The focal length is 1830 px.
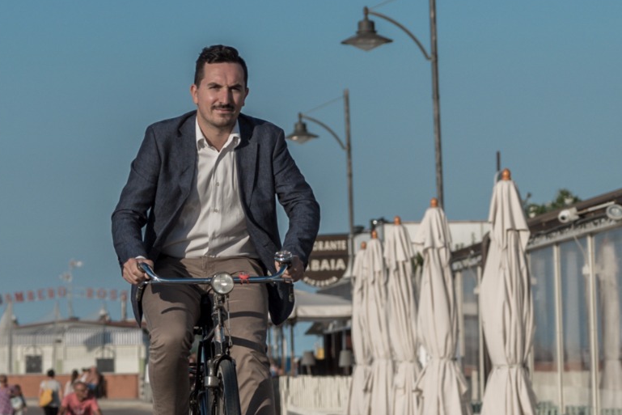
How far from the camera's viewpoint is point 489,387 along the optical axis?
54.3 ft

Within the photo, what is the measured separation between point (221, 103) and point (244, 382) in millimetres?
1122

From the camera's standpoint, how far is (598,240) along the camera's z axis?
23.0 m

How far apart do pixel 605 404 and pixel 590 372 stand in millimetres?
770

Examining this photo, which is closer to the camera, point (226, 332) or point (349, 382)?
point (226, 332)

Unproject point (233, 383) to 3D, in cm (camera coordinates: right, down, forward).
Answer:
(-30, 68, 713)

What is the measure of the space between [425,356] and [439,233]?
1.44 m

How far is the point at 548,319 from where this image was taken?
1026 inches

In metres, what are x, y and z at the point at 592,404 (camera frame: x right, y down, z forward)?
(3.66, 2.56, 23.63)

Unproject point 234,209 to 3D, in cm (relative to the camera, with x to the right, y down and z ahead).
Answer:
(-31, 1, 747)

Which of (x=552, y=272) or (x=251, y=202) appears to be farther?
(x=552, y=272)

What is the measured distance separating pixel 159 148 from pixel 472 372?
87.8 feet

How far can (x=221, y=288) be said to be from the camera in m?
7.08

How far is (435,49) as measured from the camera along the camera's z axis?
2724 cm

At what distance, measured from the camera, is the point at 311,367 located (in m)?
68.8

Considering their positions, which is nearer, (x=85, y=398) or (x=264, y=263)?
(x=264, y=263)

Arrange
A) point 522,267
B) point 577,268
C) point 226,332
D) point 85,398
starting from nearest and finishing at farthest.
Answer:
point 226,332, point 522,267, point 577,268, point 85,398

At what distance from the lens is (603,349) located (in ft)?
75.5

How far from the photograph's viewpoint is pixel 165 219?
7.40 meters

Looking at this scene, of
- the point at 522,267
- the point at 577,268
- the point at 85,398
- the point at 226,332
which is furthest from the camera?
the point at 85,398

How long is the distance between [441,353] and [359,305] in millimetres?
7773

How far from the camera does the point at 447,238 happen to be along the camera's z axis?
20288mm

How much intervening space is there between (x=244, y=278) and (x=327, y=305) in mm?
31598
